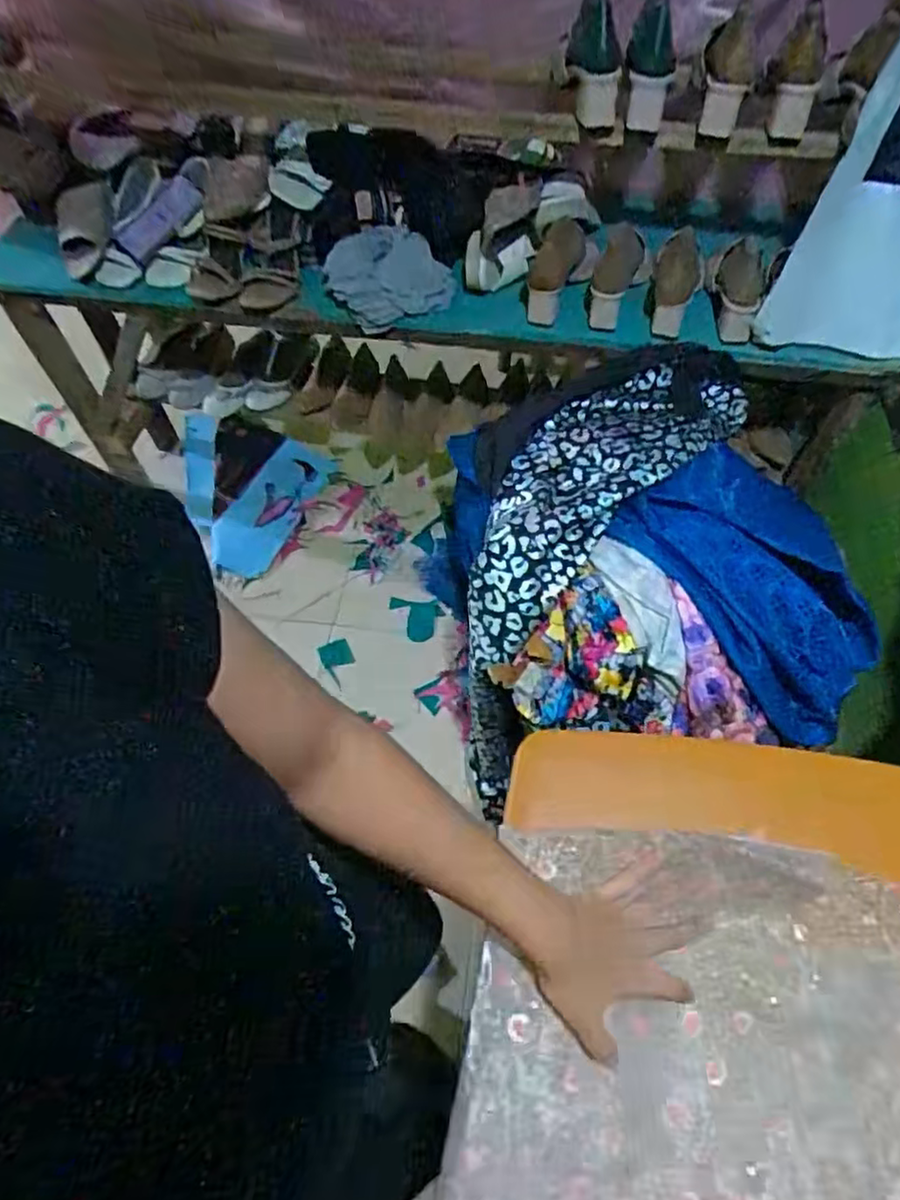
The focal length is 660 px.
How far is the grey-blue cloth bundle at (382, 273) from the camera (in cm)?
108.2
